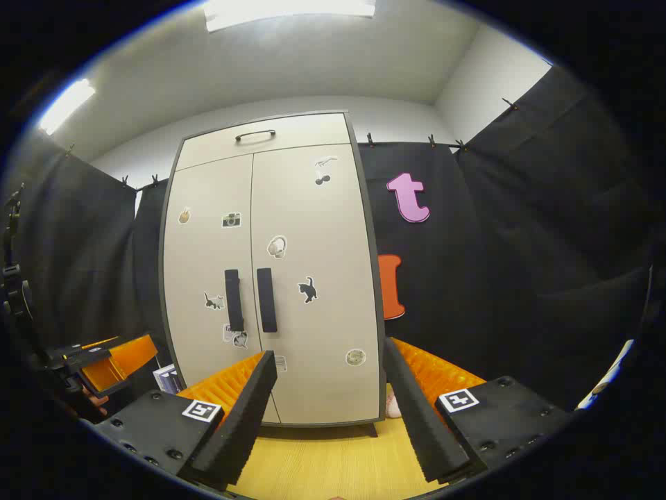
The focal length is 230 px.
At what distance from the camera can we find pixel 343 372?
441 millimetres

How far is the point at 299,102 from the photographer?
174.6cm

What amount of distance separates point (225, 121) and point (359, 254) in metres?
2.15

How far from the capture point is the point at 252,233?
498 mm

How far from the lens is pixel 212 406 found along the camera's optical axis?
0.203ft

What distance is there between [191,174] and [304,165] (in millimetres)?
337

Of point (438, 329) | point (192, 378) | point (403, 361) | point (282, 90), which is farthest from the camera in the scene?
point (282, 90)

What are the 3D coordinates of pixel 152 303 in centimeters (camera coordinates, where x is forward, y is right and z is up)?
(88.8, -98.8, -32.6)

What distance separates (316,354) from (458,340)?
0.79 m

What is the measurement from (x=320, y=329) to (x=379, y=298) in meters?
0.15

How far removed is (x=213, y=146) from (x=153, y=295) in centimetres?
95.6

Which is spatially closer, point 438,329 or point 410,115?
point 438,329

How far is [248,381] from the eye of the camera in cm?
9.6

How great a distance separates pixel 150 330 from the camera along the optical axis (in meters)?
0.85

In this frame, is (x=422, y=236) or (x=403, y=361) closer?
(x=403, y=361)

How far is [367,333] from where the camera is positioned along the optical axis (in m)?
0.46

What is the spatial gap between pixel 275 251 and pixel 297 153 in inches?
12.06

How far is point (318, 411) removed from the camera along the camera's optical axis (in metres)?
0.42

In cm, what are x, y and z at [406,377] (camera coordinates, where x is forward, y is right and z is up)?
(9.4, 3.9, -7.5)

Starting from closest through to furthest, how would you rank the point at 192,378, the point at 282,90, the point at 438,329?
the point at 192,378 → the point at 438,329 → the point at 282,90

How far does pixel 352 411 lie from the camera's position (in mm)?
418

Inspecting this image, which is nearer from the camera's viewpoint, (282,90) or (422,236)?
(422,236)

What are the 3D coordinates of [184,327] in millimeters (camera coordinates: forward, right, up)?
(448, -381, -226)
